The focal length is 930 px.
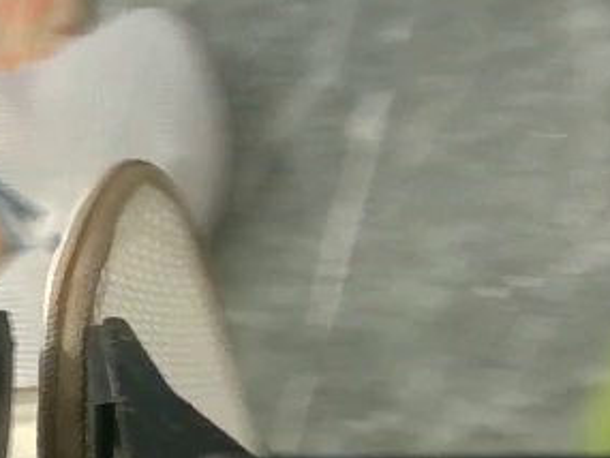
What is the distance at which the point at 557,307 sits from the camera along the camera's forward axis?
0.979ft

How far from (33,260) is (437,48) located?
0.750ft

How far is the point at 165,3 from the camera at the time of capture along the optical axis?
0.505m

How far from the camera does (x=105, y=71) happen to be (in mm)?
451

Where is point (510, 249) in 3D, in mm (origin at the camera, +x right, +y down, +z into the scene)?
(62, 6, 314)

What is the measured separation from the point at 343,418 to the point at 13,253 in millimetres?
245

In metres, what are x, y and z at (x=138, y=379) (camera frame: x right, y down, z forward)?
(-0.020, 0.018, 0.107)

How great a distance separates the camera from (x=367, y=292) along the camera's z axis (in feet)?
1.149

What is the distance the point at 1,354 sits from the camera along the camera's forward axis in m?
0.117

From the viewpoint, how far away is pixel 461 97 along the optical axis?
1.132 ft

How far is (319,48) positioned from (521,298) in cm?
15.1

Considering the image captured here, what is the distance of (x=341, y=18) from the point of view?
0.400 m

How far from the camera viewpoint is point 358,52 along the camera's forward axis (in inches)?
15.25

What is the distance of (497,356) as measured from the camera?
0.307m

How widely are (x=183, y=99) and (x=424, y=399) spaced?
0.154 meters

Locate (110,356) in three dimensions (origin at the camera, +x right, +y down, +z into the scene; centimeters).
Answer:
(-2.5, 1.6, 11.5)
